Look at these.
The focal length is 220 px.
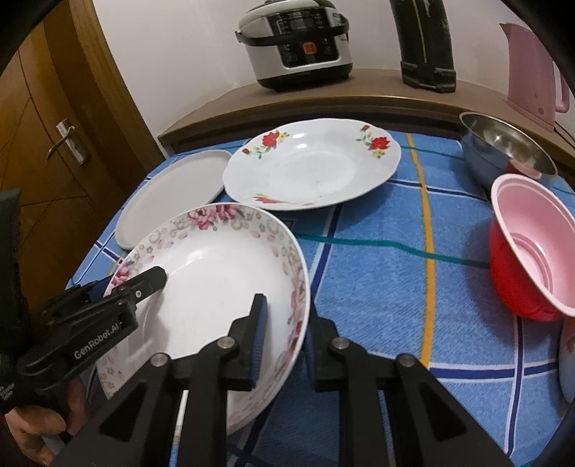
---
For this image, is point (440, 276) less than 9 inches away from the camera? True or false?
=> True.
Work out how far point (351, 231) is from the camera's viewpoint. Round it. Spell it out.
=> Six inches.
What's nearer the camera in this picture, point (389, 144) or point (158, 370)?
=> Point (158, 370).
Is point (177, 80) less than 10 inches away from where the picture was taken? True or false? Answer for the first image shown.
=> False.
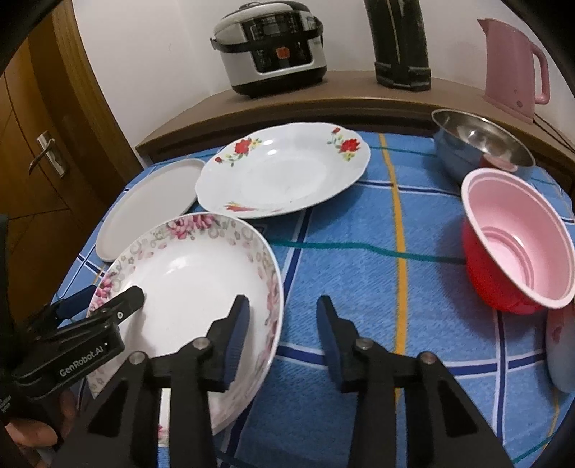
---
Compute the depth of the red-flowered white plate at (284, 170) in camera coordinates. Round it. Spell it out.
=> Nine inches.
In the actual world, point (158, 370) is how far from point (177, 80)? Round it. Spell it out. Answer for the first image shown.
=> Twenty-six inches.
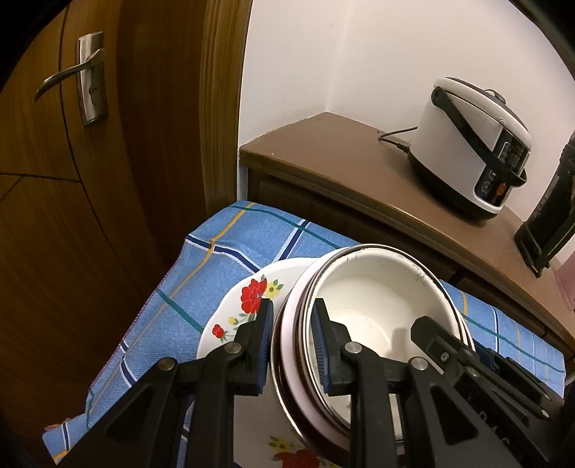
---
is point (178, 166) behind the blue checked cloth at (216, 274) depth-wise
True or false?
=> True.
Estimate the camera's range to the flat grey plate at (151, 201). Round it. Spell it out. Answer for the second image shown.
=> Eleven inches.
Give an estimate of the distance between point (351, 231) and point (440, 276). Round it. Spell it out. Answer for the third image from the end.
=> Three inches.
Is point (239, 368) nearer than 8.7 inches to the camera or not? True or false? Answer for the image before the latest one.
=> True.
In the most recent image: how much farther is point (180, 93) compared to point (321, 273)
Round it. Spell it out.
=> Three inches.
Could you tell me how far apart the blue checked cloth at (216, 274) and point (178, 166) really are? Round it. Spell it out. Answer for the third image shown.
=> Seven inches.
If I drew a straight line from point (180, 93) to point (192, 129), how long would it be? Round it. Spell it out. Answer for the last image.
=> Two inches.
